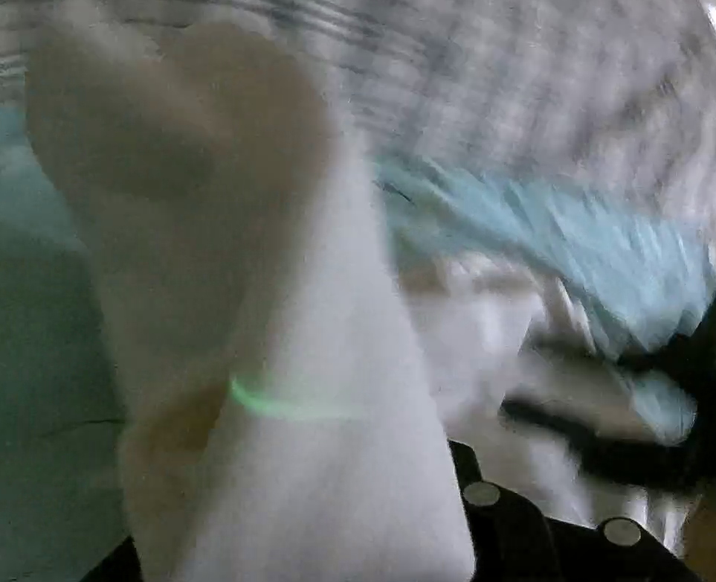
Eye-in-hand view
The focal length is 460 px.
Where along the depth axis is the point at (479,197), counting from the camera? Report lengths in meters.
0.460 meters
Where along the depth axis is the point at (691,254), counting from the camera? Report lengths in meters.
0.592 meters
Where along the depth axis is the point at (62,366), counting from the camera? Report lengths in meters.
0.229 meters
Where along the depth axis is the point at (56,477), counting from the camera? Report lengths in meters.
0.184 meters
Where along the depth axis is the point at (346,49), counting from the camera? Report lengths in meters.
0.383 meters
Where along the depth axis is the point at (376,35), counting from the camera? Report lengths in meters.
0.381 meters
